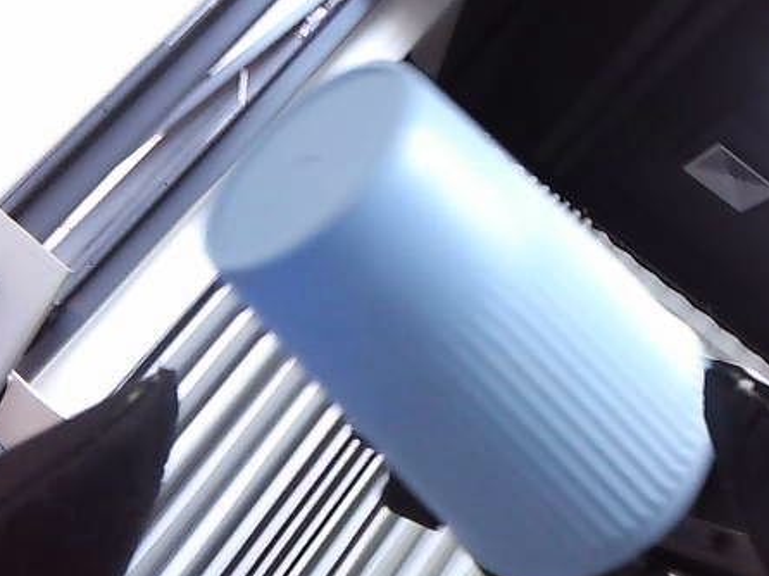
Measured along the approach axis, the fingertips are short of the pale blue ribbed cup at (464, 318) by 63 mm.
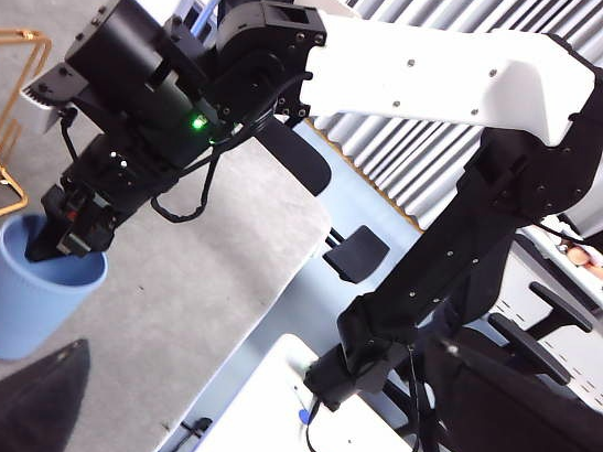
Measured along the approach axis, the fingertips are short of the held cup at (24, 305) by 216 mm.
